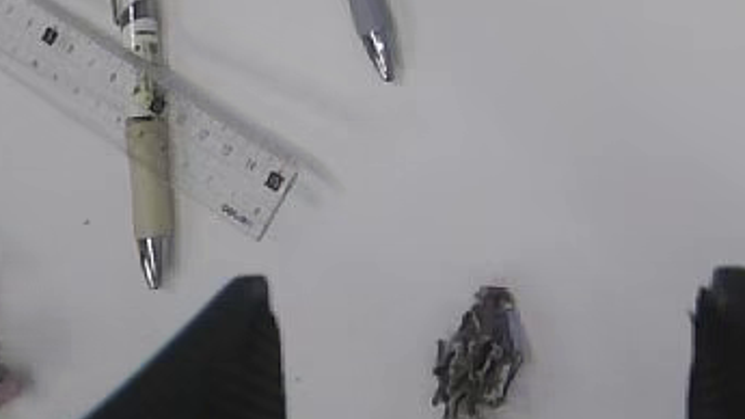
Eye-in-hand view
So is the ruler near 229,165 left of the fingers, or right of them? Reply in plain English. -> Relative to my fingers, the ruler near 229,165 is on my left.
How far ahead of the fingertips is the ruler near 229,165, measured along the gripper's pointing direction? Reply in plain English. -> The approach-axis offset between the TCP and the ruler near 229,165 is 0.195 m.
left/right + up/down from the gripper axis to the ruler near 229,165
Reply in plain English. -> The in-plane displacement from the gripper axis to the ruler near 229,165 amounts to 0.075 m to the left and 0.089 m down.
